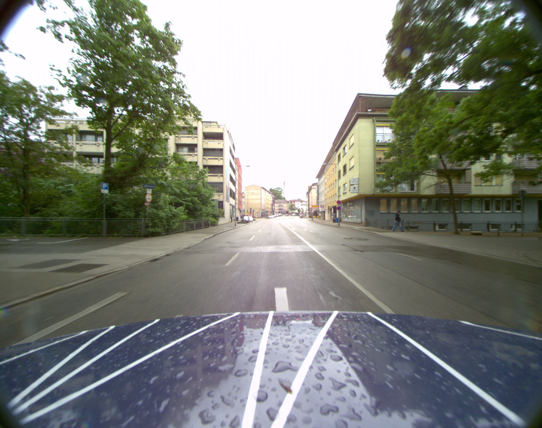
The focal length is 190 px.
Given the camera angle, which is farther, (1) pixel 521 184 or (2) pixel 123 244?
(1) pixel 521 184

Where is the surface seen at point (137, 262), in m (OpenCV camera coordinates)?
(-5.13, 1.77, 7.28)

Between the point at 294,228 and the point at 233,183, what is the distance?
28319 mm

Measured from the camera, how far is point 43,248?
30.3 feet

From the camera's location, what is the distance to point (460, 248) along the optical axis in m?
9.32

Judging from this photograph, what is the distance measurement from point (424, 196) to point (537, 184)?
40.6ft

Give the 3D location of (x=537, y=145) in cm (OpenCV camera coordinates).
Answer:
(1853, -496, 1330)

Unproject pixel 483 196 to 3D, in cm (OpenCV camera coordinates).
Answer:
(2610, -236, 2344)

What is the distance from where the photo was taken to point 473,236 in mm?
14072

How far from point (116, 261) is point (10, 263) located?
3.31 metres

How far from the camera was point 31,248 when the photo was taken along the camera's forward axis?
9.07 m

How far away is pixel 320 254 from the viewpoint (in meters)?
7.84

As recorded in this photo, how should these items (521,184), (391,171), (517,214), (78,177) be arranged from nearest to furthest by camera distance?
(391,171), (78,177), (521,184), (517,214)

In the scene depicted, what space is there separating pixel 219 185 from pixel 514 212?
41435 mm

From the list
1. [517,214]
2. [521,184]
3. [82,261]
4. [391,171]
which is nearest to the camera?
[82,261]

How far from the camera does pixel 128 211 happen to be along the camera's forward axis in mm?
15435

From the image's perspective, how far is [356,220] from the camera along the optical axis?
26.4 meters

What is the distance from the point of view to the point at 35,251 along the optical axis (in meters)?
8.51

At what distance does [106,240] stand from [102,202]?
2.97 meters

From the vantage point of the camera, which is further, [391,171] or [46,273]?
[391,171]

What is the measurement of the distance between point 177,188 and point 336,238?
1645 cm

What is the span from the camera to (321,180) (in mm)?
61608

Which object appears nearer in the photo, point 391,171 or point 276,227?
point 391,171
